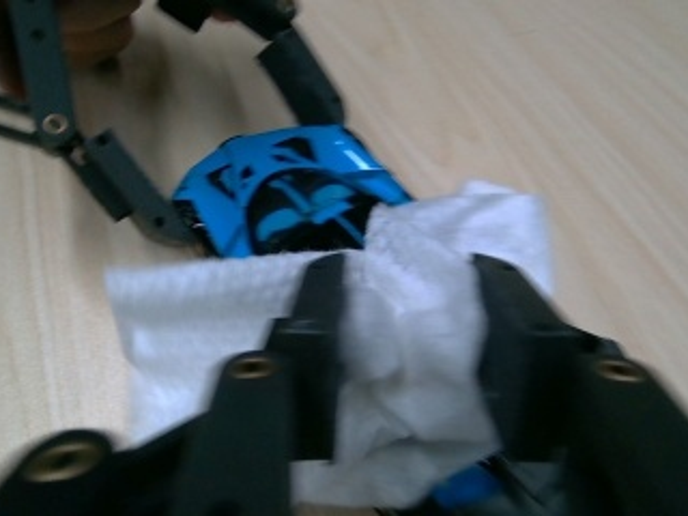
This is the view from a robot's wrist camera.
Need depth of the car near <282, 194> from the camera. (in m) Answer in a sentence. The car near <282, 194> lies at roughly 0.148m from the camera.
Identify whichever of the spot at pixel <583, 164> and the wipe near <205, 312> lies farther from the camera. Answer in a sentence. Looking at the spot at pixel <583, 164> and the wipe near <205, 312>, the one further back is the spot at pixel <583, 164>.
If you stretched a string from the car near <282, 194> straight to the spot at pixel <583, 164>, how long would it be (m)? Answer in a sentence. The straight-line distance between the car near <282, 194> and the spot at pixel <583, 164> is 0.133m.
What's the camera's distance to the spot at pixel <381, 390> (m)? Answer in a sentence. By my estimate, the spot at pixel <381, 390> is 0.092m from the camera.
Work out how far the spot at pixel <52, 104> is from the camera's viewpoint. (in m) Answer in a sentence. The spot at pixel <52, 104> has a depth from the camera of 0.126m.
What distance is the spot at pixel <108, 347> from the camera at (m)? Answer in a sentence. The estimated depth of the spot at pixel <108, 347> from the camera is 0.141m.
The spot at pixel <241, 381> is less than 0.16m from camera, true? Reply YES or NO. YES.
